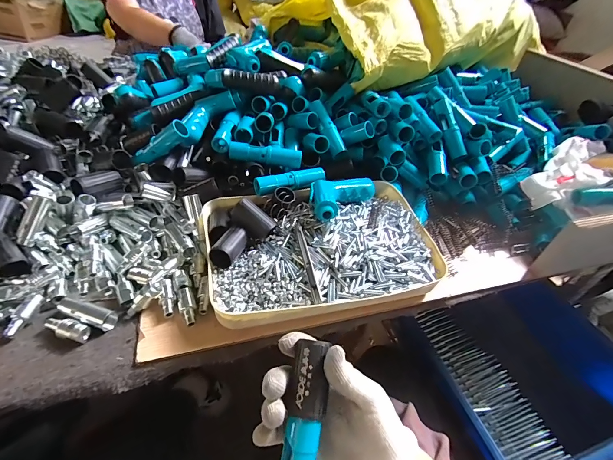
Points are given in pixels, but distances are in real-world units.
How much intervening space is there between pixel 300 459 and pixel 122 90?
0.622 m

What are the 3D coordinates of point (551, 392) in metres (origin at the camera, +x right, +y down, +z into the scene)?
(0.568, 0.378, 0.721)

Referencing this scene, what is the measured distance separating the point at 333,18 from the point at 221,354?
0.655m

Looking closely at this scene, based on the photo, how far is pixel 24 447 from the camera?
0.431 metres

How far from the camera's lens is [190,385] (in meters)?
0.759

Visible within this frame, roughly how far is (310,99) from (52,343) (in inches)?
21.78

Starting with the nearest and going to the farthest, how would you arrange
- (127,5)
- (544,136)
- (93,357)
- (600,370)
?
1. (93,357)
2. (600,370)
3. (544,136)
4. (127,5)

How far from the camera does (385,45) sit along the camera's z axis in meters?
0.578

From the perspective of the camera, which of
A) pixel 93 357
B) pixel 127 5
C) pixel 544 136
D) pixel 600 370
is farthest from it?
pixel 127 5

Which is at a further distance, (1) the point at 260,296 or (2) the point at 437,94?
(2) the point at 437,94

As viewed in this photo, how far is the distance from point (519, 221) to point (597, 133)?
0.858 ft

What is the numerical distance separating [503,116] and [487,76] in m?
0.168

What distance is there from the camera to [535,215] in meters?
0.549

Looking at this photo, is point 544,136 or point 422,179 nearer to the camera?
point 422,179

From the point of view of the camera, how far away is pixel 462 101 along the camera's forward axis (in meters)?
0.696

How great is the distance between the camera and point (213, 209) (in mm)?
500

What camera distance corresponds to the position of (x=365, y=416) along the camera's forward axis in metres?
0.259

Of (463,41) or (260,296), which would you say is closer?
(260,296)

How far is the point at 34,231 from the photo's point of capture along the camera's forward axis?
43.7cm

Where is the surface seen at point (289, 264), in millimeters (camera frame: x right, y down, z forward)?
(-24, 48, 422)

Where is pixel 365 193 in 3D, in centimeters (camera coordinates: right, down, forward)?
(9.6, -6.0, 51.2)

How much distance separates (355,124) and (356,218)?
21.7cm

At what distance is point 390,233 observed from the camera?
461 millimetres
